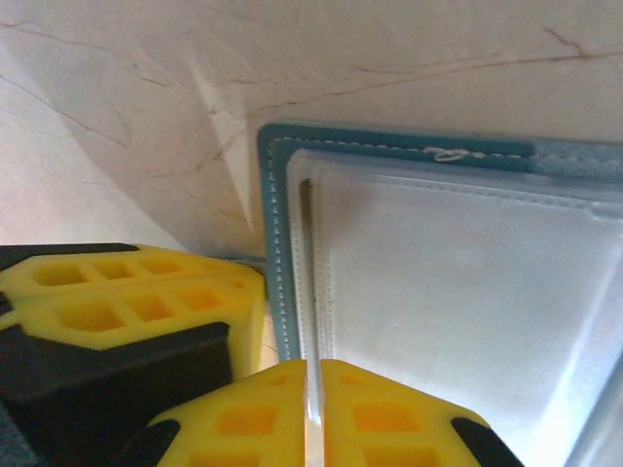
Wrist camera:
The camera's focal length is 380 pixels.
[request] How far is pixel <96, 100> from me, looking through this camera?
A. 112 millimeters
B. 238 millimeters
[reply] A
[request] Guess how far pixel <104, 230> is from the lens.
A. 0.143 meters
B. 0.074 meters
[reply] A
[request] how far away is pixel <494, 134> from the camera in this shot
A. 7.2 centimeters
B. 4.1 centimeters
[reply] A
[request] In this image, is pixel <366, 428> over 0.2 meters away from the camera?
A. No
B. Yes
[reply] A
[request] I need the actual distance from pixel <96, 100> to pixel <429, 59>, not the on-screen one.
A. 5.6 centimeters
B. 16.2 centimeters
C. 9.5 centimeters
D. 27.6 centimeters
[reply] C
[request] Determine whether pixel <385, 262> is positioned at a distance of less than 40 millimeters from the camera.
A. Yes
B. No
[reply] B
